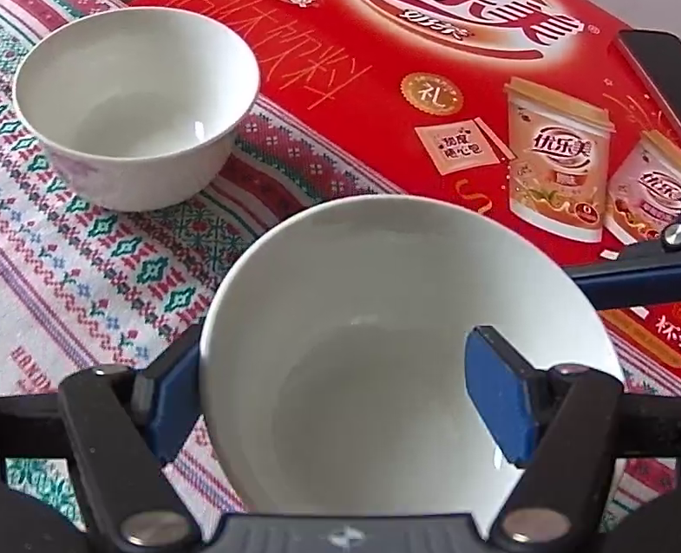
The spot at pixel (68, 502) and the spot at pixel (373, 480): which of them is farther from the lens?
the spot at pixel (68, 502)
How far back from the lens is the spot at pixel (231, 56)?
11.4 inches
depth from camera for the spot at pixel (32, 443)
3.5 inches
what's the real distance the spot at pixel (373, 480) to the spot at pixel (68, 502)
4.6 inches
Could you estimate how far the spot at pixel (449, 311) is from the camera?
7.4 inches
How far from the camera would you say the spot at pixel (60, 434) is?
3.6 inches
